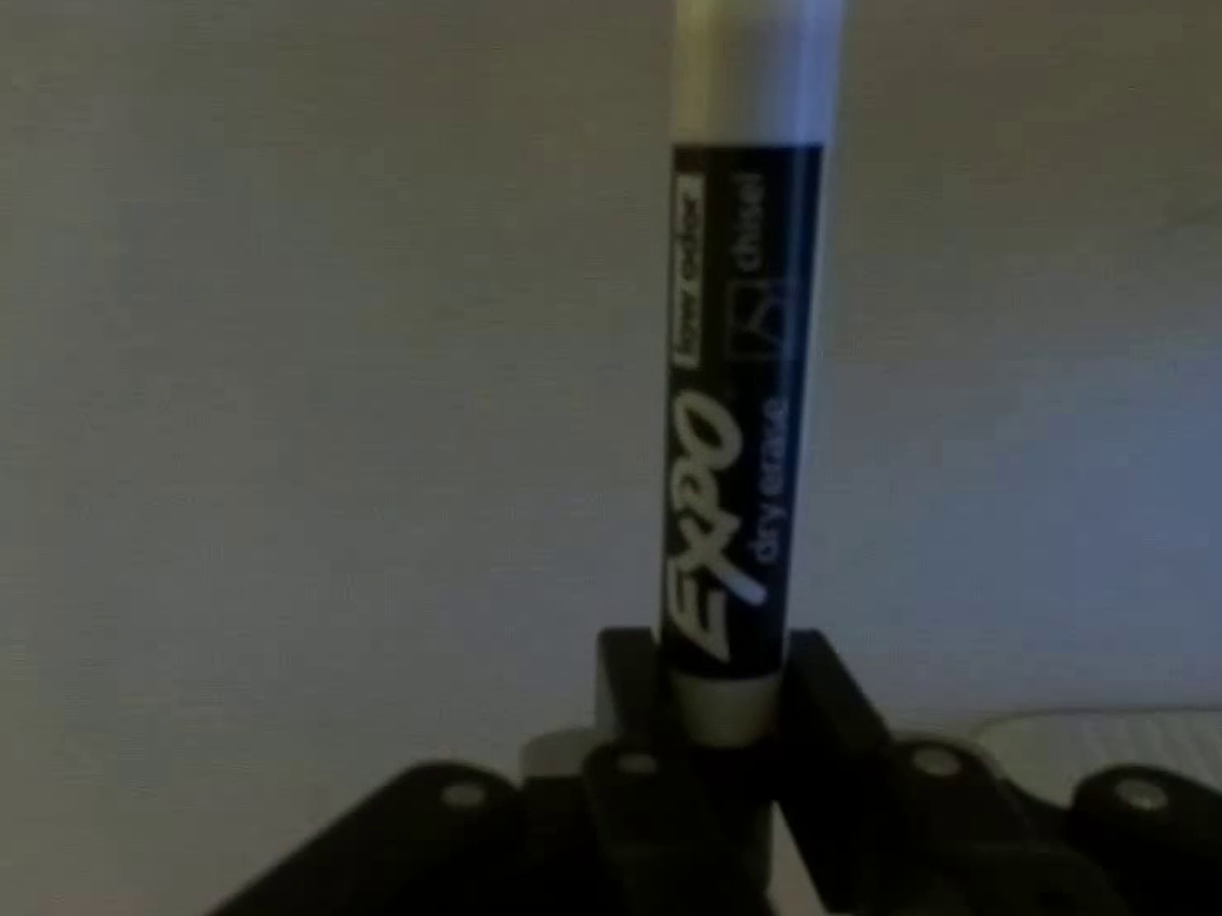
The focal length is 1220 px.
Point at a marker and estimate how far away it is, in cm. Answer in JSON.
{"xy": [760, 7], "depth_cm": 12.0}
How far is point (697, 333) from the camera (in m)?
0.136
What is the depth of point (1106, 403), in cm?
23.5
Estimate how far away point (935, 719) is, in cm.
28.5
